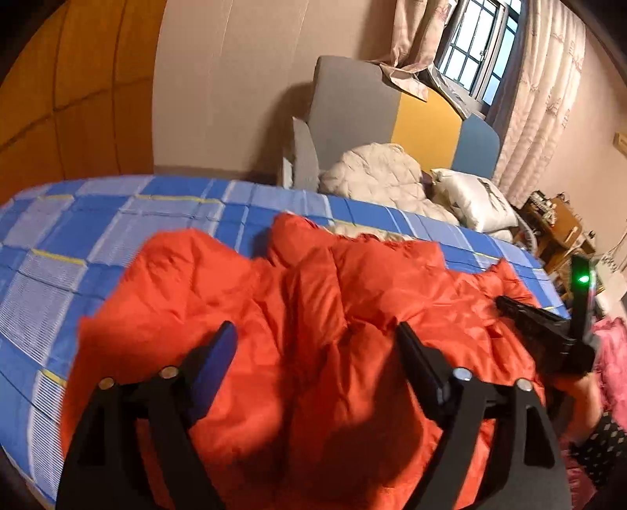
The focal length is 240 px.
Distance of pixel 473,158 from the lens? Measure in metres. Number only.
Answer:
1.041
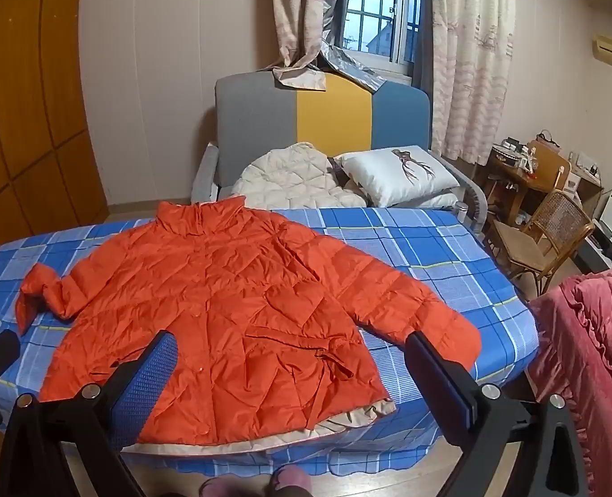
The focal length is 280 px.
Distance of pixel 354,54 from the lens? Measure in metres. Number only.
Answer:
1.357
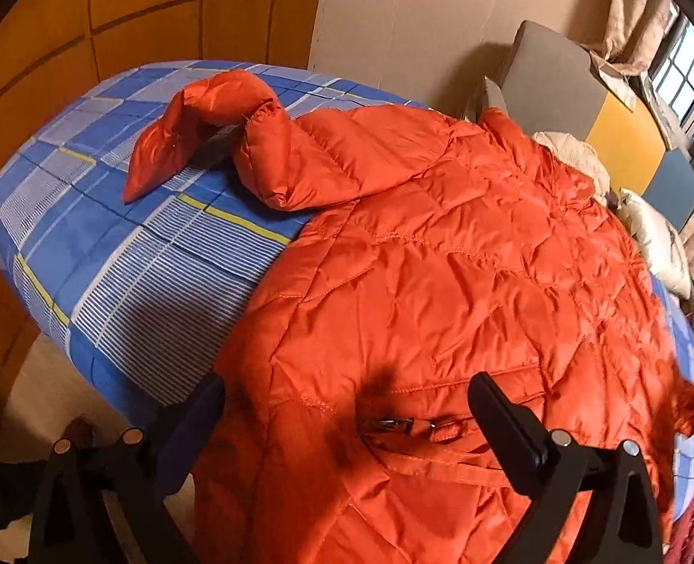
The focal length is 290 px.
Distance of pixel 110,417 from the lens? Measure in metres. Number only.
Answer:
0.137
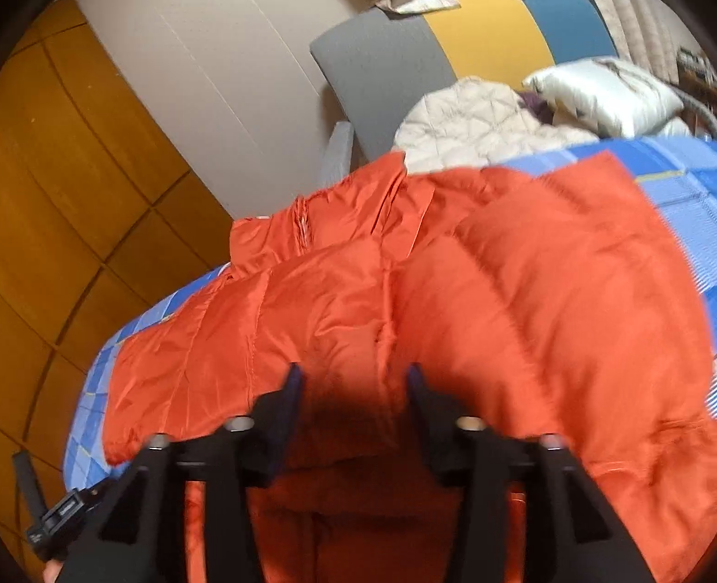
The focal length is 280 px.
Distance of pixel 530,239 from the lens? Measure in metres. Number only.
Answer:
0.122
